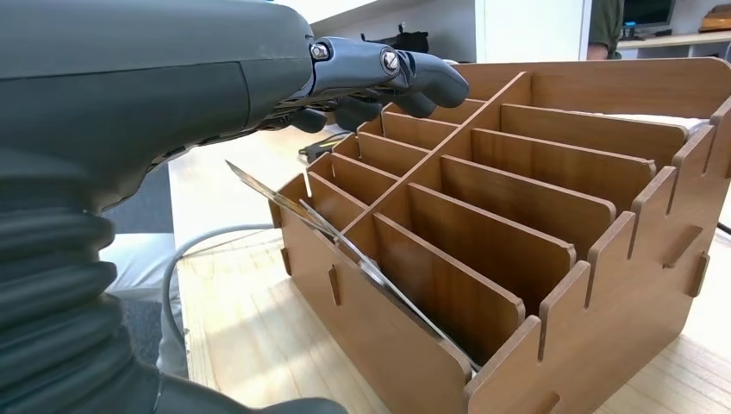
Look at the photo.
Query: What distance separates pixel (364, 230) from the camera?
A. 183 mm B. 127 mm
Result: A.
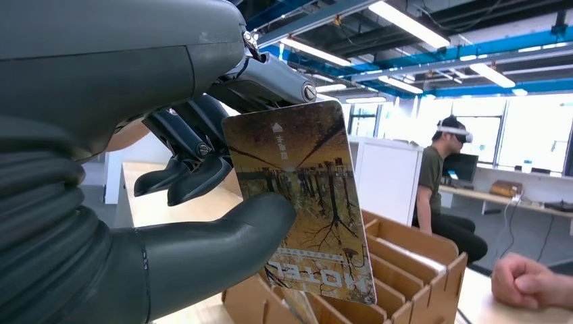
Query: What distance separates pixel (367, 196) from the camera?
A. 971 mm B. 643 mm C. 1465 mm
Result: B.
